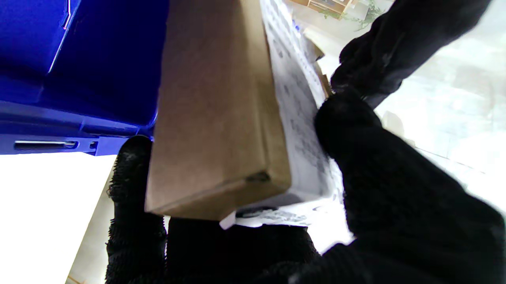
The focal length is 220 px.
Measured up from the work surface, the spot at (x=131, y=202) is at 204 millimetres.
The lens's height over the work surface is 246 millimetres.
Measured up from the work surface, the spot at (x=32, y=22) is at 0 millimetres.
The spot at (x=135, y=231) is 211 millimetres above the work surface.
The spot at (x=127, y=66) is 79 millimetres above the work surface.
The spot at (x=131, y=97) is 99 millimetres above the work surface.
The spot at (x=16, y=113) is 132 millimetres above the work surface.
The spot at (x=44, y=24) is 0 millimetres above the work surface.
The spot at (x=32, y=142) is 147 millimetres above the work surface.
